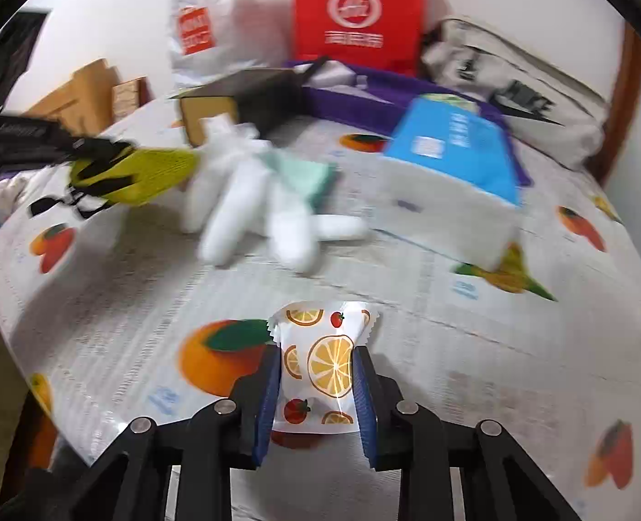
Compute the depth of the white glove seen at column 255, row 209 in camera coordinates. Approximately 164 millimetres
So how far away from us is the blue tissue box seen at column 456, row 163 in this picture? Approximately 142 millimetres
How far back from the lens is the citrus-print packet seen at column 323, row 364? Approximately 119 millimetres
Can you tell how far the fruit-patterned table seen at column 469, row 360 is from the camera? Approximately 124 millimetres
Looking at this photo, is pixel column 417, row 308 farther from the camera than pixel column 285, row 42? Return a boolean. False
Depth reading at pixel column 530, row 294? Approximately 153 millimetres
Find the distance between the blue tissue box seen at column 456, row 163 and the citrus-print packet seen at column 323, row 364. Approximately 130 millimetres
